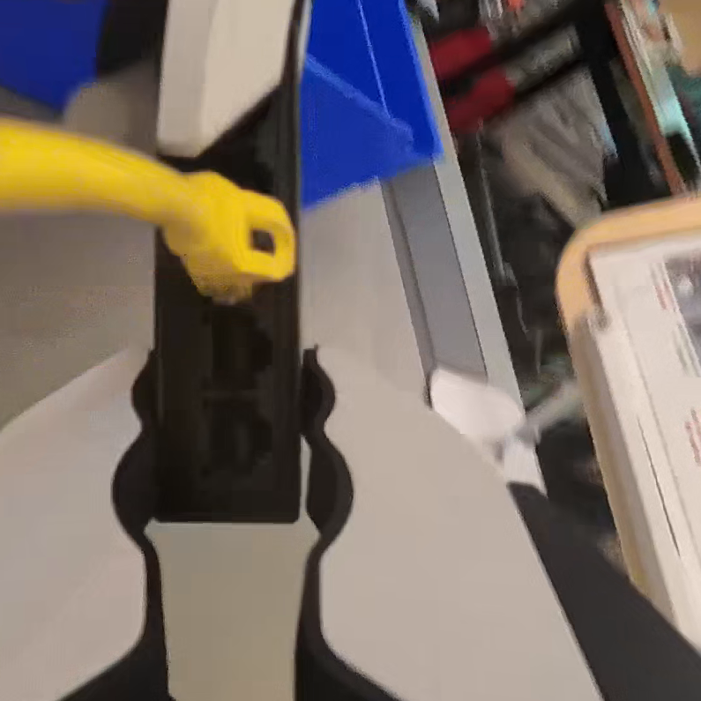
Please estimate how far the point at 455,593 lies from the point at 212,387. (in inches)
About 2.1 in

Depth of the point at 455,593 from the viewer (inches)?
About 3.1 in

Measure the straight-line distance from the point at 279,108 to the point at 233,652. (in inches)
About 10.2 in

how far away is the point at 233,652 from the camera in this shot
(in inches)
About 12.0 in

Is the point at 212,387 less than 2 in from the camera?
No

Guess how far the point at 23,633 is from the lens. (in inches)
About 2.6 in

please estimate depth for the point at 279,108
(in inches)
About 4.8 in

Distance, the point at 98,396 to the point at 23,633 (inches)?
About 1.7 in

